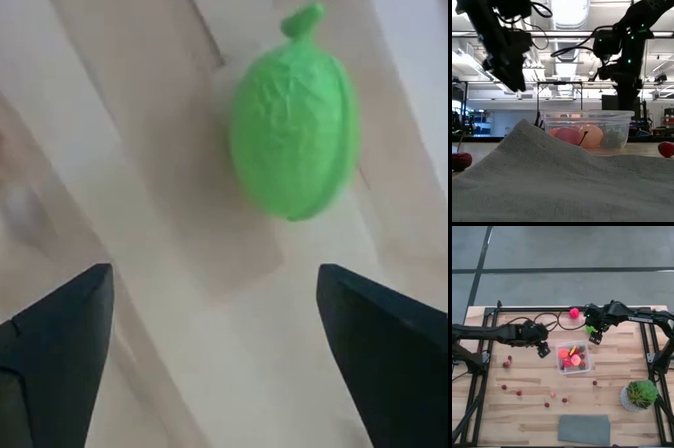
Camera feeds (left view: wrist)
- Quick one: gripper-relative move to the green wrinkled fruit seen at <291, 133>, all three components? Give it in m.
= right: 0.027, up: 0.027, forward: 0.061
